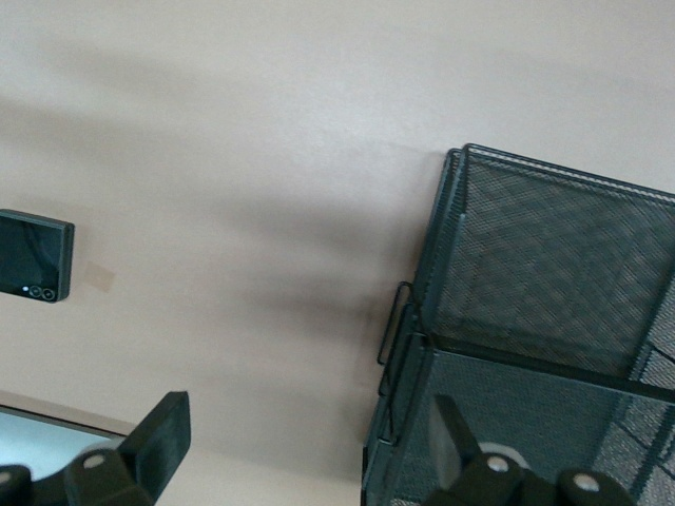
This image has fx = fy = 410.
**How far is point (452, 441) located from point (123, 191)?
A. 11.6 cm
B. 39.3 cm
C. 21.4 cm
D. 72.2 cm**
B

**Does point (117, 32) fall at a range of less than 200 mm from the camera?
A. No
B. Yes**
A

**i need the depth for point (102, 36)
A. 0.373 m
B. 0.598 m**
A

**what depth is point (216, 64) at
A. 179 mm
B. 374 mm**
B

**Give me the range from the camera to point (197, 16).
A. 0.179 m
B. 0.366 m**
B

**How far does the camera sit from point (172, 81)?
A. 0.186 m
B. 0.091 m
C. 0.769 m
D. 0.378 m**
D

